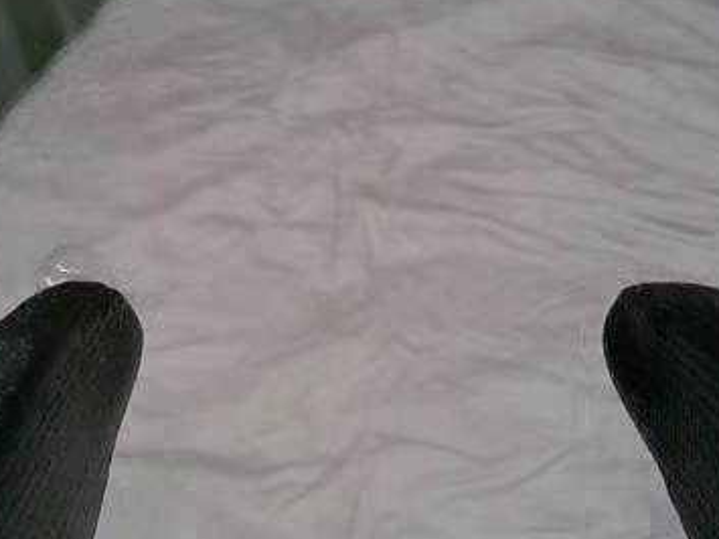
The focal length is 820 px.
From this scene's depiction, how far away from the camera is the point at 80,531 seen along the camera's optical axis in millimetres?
80

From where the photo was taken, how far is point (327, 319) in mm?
523

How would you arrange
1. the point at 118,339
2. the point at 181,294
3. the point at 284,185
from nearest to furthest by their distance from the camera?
the point at 118,339 → the point at 181,294 → the point at 284,185

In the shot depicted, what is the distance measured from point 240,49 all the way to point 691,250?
52.4 cm

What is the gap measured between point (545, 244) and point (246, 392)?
0.754 ft

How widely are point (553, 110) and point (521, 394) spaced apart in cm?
33.3

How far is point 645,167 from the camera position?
631 mm

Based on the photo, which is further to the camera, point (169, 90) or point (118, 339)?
point (169, 90)

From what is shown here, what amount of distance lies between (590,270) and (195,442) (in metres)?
0.274

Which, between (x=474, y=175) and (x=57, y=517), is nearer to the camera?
(x=57, y=517)

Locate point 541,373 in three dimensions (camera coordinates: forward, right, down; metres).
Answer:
(0.469, 0.103, 0.059)

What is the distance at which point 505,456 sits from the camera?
42.7 centimetres

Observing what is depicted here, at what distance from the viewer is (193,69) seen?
33.55 inches

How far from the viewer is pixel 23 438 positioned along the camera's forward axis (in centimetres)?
6.7

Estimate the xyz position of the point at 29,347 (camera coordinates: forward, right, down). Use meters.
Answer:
(0.077, -0.032, 0.007)

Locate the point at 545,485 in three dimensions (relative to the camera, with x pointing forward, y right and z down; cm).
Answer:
(41.1, 9.2, 10.7)

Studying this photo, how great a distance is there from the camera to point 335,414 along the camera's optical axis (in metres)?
0.459

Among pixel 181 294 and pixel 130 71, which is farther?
pixel 130 71

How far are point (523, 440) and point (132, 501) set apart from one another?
0.207 m

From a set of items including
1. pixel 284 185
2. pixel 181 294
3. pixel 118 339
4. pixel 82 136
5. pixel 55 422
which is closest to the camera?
pixel 55 422

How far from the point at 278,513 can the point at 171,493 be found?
0.198 feet

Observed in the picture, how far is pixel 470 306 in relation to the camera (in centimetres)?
52.0

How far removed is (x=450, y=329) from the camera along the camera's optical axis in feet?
1.661
